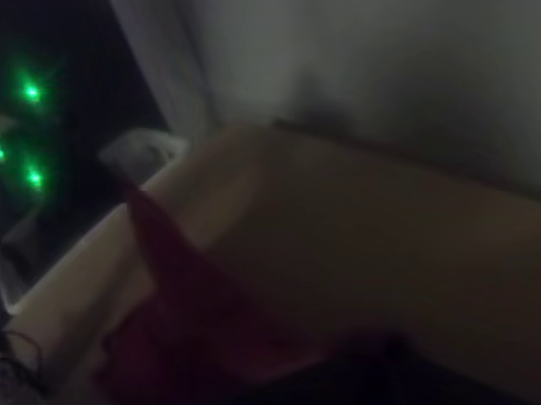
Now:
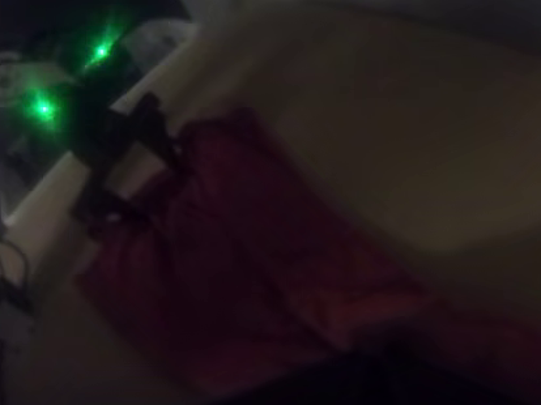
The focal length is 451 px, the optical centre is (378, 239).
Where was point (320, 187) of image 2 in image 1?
[306, 299]
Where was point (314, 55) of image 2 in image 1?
[292, 181]
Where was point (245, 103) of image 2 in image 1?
[235, 223]
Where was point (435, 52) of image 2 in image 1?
[394, 181]
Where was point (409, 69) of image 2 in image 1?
[373, 197]
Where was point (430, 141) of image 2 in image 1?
[392, 260]
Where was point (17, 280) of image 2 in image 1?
[31, 366]
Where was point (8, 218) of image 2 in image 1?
[12, 307]
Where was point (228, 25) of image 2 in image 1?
[211, 144]
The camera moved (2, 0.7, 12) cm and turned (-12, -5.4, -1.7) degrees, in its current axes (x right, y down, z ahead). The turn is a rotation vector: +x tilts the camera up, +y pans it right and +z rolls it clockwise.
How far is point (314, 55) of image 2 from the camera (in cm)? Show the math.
Same point in image 1: (292, 181)
Lens distortion: too large to triangulate
Depth: about 59.4 cm
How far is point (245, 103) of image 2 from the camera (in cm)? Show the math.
Same point in image 1: (235, 223)
Lens distortion: too large to triangulate
Depth: about 57.2 cm
